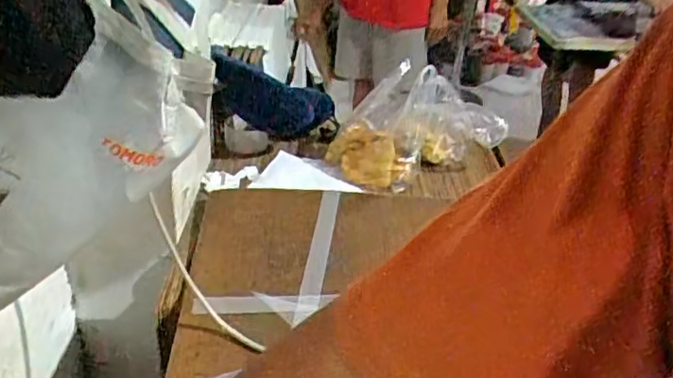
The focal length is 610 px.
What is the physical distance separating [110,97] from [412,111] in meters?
0.77

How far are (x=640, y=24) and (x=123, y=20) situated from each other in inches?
93.44

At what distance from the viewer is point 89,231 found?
0.49 meters

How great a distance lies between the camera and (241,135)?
1.17m

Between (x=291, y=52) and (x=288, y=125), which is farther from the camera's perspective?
(x=291, y=52)

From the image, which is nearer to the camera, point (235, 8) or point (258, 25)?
point (235, 8)

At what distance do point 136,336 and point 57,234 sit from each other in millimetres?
584

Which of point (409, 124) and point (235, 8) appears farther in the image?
point (235, 8)

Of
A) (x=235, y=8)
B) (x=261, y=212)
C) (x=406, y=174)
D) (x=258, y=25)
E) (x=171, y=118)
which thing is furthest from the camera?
(x=258, y=25)

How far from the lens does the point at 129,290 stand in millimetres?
1003

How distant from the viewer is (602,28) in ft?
7.09

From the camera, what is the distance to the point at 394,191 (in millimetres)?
1086

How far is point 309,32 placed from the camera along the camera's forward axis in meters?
2.74

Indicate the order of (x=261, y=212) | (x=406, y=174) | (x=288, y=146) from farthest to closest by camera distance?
(x=288, y=146), (x=406, y=174), (x=261, y=212)

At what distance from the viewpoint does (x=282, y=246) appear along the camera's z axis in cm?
93.1

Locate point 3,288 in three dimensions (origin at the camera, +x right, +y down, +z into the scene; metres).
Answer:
(-0.262, 0.078, 0.481)

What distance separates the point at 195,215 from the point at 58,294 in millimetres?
238

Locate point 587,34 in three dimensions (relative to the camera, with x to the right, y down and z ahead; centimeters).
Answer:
(89.0, -54.8, 217.6)

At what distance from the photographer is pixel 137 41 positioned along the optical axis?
16.44 inches

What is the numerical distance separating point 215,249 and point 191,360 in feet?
0.68

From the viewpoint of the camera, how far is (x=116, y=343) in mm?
1008

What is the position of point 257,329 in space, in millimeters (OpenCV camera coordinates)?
(-100, 178, 776)

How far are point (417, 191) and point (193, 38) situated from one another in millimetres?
657
